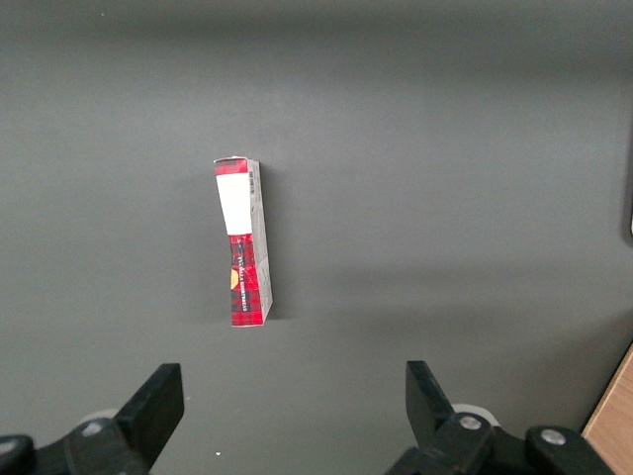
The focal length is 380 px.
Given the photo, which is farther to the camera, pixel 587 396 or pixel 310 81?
pixel 587 396

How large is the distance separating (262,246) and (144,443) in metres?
0.405

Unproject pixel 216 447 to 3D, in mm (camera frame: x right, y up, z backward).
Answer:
(-165, -327, -609)

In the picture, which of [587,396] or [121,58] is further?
[587,396]

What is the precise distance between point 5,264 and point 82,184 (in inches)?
5.70

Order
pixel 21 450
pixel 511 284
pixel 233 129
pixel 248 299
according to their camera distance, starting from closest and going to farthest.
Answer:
1. pixel 21 450
2. pixel 248 299
3. pixel 233 129
4. pixel 511 284

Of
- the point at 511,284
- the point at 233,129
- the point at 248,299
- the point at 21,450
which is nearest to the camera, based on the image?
the point at 21,450

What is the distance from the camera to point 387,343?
1.889 ft

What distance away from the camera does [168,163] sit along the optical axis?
1.726 ft

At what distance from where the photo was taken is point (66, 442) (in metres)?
0.093

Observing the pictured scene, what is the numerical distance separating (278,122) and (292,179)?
3.10 inches

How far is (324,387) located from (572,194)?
45.5 centimetres

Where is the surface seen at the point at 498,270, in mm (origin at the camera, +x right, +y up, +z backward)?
(260, -40, -553)

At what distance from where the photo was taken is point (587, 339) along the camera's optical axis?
0.573 meters

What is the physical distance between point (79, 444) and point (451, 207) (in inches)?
20.38

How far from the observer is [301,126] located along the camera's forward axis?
51.9 centimetres

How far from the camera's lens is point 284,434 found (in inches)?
23.74

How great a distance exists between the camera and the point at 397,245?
0.548 m

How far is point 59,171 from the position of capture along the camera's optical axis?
0.527 m

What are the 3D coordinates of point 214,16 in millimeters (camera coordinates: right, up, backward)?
(-136, 293, -494)

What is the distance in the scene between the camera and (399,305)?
0.564m

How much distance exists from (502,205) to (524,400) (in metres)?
0.311

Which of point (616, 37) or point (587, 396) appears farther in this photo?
point (587, 396)
